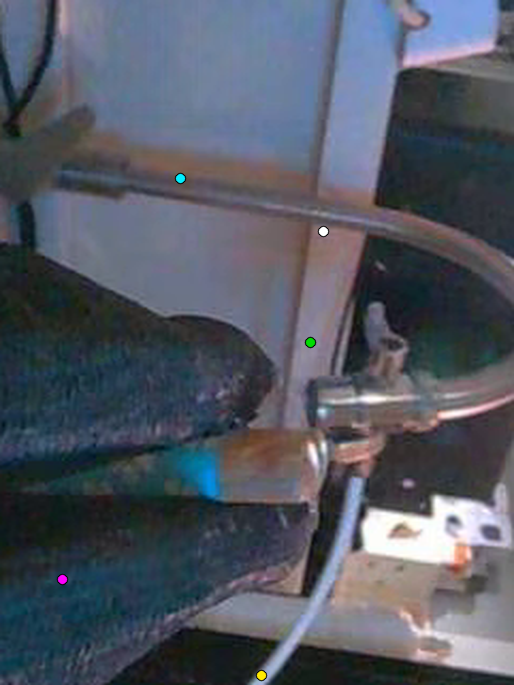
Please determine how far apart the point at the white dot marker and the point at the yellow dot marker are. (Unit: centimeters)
approximately 27.4 cm

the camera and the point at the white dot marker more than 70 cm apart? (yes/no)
no

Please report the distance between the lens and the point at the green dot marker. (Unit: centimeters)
approximately 60.1 cm

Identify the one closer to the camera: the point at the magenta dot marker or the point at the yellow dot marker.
the point at the magenta dot marker

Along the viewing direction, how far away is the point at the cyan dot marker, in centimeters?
approximately 50.9 cm

